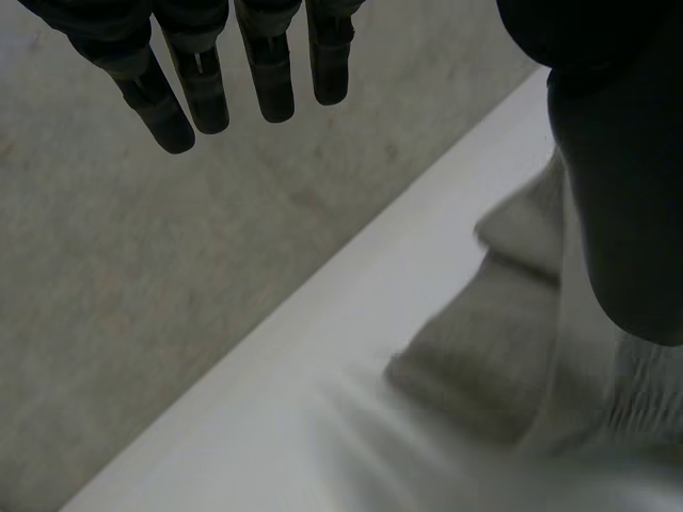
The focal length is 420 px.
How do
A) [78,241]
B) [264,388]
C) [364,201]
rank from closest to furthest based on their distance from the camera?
[264,388] < [78,241] < [364,201]

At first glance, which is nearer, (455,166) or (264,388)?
(264,388)

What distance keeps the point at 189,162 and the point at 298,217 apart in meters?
0.184

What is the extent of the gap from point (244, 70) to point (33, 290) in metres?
0.433

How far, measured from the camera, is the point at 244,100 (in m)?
0.649

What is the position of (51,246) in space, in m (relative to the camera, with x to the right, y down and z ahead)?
(-0.391, -0.017, 0.558)

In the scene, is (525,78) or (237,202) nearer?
(237,202)

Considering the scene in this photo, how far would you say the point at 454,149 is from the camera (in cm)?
76.9

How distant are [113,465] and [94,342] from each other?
0.169m

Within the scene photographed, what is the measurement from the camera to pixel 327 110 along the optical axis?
0.700 metres

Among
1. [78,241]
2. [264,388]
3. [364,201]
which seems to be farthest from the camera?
[364,201]

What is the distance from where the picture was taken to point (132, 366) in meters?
0.599

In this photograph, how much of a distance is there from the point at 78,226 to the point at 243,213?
0.226m

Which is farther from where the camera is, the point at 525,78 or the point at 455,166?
the point at 525,78

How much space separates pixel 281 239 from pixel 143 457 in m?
0.354

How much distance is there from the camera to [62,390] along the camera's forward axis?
0.568 m

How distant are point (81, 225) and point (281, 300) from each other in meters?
0.302

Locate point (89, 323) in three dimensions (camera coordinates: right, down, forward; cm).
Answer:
(-35.2, 8.9, 57.7)

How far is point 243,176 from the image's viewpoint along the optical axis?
2.137 feet

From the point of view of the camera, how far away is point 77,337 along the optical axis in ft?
1.879

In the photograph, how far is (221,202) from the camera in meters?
0.640

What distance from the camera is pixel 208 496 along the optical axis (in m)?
0.346

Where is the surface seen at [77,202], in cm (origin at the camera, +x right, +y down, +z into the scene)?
(-36.3, -7.9, 56.8)
